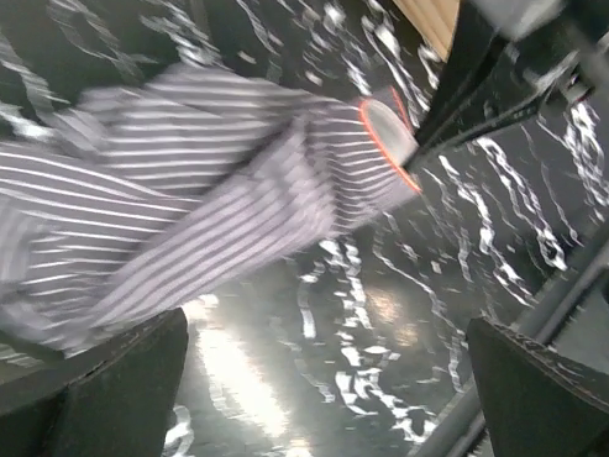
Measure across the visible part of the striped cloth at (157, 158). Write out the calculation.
Physical span: about 12.2 cm
Opposite edges: (126, 89), (214, 286)
Apparent span = sqrt((214 - 126)^2 + (286 - 89)^2) = 216 px
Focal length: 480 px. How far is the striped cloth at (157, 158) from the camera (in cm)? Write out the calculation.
Depth = focal length * physical span / apparent span = 480 * 12.2 / 216 = 27.1 cm
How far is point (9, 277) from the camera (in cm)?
21.5
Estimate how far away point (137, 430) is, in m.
0.11
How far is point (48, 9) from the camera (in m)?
0.26
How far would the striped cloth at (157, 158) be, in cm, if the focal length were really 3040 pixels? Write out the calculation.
Depth = focal length * physical span / apparent span = 3040 * 12.2 / 216 = 171.7 cm
